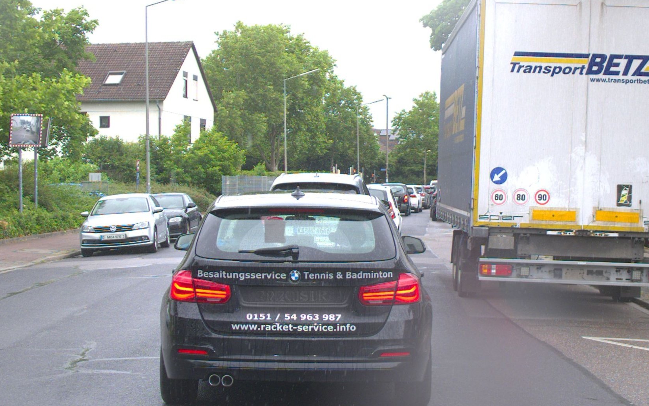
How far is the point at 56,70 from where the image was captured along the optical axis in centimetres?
4754

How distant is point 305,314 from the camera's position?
26.3 feet

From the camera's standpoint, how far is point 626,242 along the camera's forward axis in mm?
17031

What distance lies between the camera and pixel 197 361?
26.2ft

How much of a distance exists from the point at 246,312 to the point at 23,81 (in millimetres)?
32653

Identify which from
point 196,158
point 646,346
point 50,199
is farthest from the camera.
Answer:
point 196,158

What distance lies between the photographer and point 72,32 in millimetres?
46728

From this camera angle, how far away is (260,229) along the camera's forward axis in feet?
32.0

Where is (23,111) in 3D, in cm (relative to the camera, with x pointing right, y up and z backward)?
(-845, 255, -3764)

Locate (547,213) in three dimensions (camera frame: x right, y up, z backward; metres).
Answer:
(2.52, -0.11, -15.24)

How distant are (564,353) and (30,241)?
24.6 metres

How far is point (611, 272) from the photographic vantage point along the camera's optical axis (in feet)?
50.5

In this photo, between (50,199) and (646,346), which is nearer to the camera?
(646,346)

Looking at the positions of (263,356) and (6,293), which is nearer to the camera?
(263,356)

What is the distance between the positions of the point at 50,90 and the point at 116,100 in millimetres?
37877

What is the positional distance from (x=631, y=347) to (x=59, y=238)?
25.8 meters

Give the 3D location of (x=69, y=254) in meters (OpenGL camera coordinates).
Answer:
(-5.81, -1.16, -30.55)

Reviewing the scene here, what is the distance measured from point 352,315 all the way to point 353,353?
9.4 inches

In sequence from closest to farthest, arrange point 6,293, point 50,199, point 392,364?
1. point 392,364
2. point 6,293
3. point 50,199

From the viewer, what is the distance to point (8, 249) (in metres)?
31.3

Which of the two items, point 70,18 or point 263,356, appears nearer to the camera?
point 263,356

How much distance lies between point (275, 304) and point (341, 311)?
40 centimetres

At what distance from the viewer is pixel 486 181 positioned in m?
15.3
